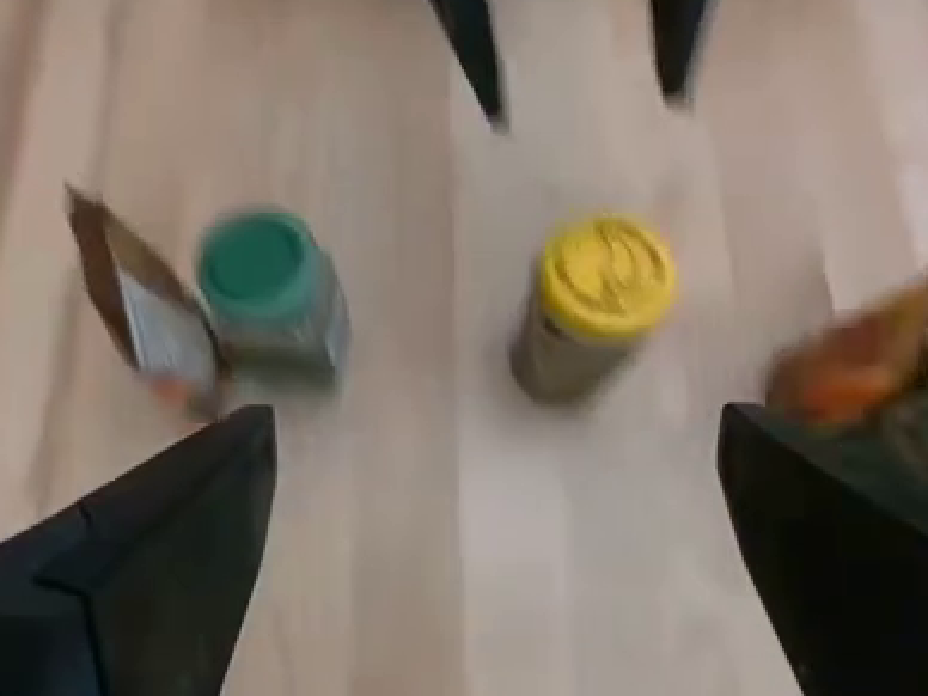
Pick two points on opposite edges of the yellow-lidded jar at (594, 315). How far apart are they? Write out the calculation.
Physical size ≈ 4.4 cm
Edges: (538, 264), (632, 350)
Size in the image = √((632 − 538)² + (350 − 264)²) = 127 px
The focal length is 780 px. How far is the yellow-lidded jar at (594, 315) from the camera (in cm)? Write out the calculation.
Distance from the camera = focal length × physical size ÷ size in the image = 780 × 4.4 ÷ 127 = 27.0 cm
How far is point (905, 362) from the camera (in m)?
0.284
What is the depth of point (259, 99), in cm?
42.7
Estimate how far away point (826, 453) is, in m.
0.090
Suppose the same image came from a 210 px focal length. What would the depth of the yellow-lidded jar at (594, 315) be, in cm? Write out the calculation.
Distance from the camera = focal length × physical size ÷ size in the image = 210 × 4.4 ÷ 127 = 7.3 cm
